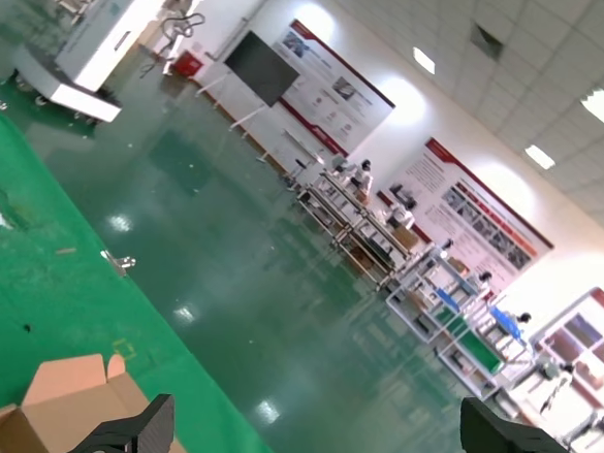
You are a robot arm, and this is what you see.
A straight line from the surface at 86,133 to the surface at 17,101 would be 59 centimetres long.
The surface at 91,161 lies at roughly 312 centimetres from the camera.
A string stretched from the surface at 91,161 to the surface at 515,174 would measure 668 centimetres.
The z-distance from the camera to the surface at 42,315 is 63 centimetres.
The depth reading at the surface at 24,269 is 67 centimetres.
